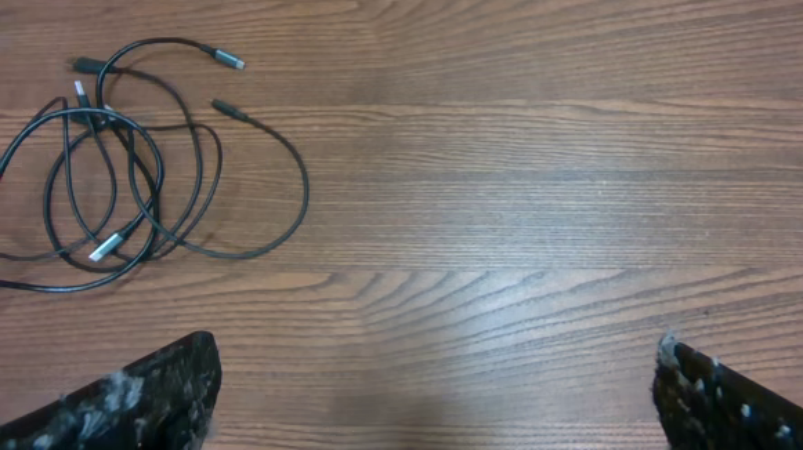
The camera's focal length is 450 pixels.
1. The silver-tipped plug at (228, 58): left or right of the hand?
left
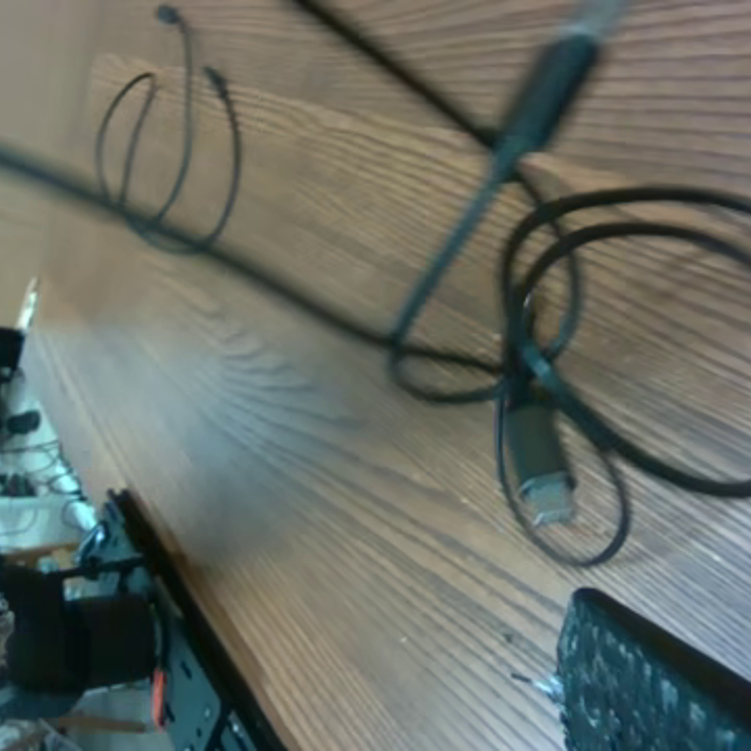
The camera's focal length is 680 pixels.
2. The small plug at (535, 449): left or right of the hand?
right
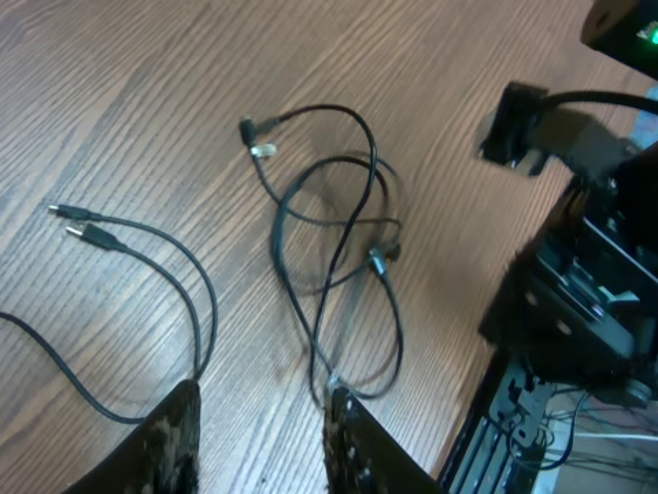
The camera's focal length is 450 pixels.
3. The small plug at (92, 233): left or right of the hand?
left
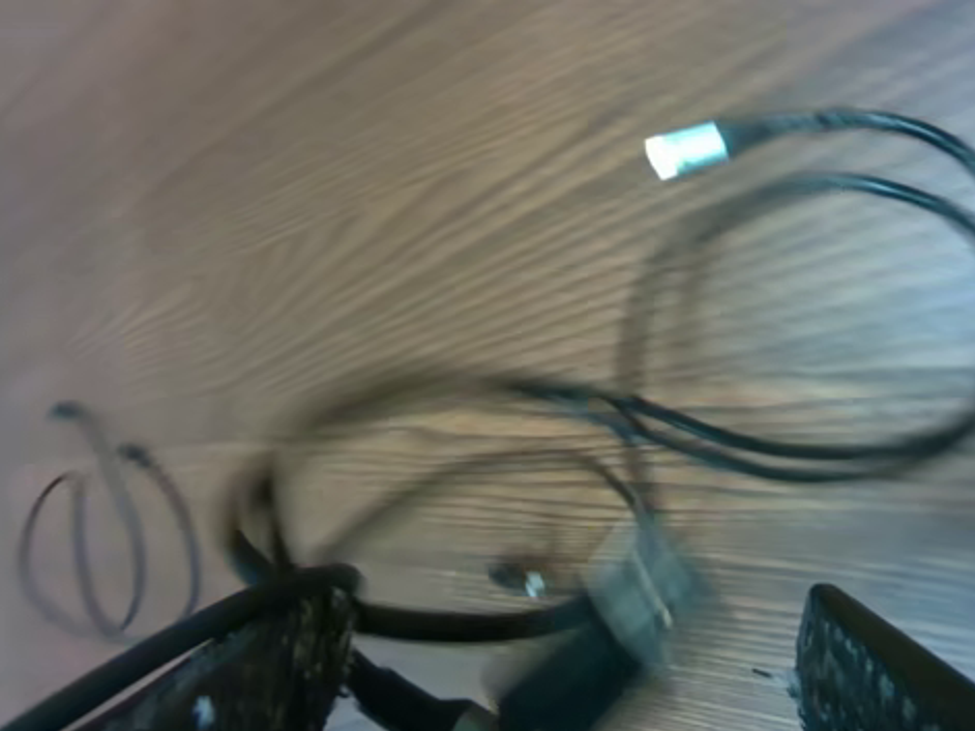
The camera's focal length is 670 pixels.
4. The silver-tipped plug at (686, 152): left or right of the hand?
right
